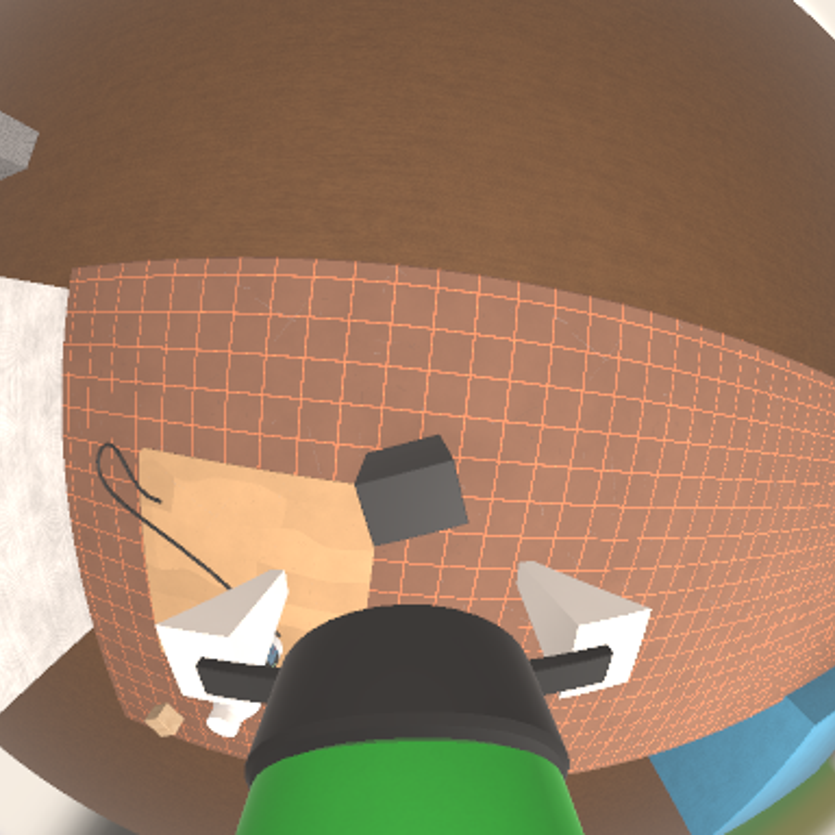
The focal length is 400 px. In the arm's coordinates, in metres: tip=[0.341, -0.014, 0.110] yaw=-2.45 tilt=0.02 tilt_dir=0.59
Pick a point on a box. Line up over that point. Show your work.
Box: at (409, 490)
Going straight down, the gripper lands at: (402, 507)
Offset right in the image ≈ 0.006 m
Offset up in the image ≈ 0.012 m
Image right, in the arm's axes = (cos(yaw), sin(yaw)) = (cos(-2.45), sin(-2.45)) = (-0.770, -0.638)
Image up, in the arm's axes = (-sin(yaw), cos(yaw)) = (0.638, -0.770)
Move = offset right * image right + offset up * image up = 0.006 * (-0.770, -0.638) + 0.012 * (0.638, -0.770) = (0.003, -0.013) m
Target = tip + move = (0.341, -0.014) + (0.003, -0.013) = (0.344, -0.027) m
Length of the move = sqrt(0.003^2 + (-0.013)^2) = 0.013 m
Lined up before the move (within 0.02 m)? 0.013 < 0.02, so yes
